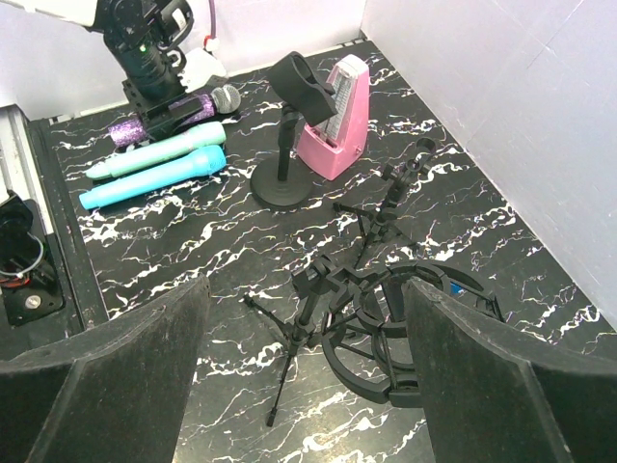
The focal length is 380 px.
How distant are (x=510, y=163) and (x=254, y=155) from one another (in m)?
0.467

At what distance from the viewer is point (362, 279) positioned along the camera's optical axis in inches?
9.17

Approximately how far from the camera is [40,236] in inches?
22.75

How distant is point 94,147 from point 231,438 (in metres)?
0.532

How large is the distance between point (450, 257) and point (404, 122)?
302 millimetres

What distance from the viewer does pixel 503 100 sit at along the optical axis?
0.651 metres

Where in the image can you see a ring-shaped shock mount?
[386,367]

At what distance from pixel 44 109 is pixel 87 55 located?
0.140m

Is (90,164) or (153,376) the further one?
(90,164)

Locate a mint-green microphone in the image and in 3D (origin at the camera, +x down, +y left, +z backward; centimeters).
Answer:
[159,154], at (-13.5, 25.0, -63.0)

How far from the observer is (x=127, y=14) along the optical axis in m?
0.436

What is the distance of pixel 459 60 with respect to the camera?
27.61 inches

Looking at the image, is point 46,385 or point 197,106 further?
point 197,106

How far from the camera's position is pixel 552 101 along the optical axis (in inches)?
22.77

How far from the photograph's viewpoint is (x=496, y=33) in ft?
2.031

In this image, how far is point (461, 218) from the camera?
2.247 feet

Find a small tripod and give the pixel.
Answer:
[390,193]

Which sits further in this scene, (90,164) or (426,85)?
(426,85)

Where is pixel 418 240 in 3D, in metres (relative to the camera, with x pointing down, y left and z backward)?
(0.009, -0.190, -0.653)

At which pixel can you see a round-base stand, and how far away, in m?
[284,183], 0.654 m

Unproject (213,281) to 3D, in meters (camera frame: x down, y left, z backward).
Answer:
(0.070, 0.146, -0.577)

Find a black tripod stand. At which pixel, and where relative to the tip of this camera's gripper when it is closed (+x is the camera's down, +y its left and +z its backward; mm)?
(318,289), offset (20, -8, -127)
